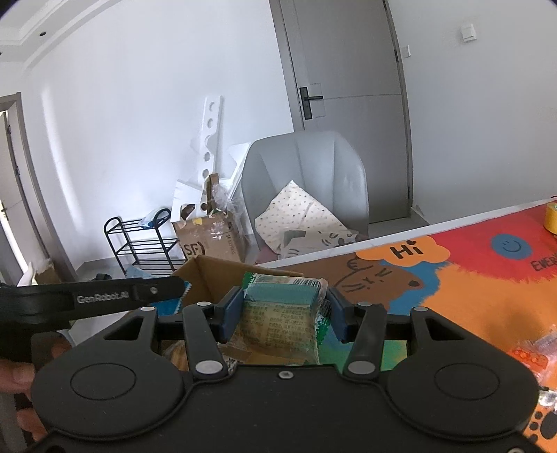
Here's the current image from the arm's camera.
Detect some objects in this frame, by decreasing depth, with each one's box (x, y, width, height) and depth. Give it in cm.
- black metal rack: [104, 208, 82, 67], 201.3 cm
- brown cardboard box: [173, 212, 72, 50], 166.1 cm
- gray door: [280, 0, 129, 222], 148.1 cm
- gray chair: [241, 131, 128, 118], 98.4 cm
- white patterned pillow: [255, 181, 92, 73], 95.7 cm
- brown cardboard box: [173, 255, 129, 51], 31.7 cm

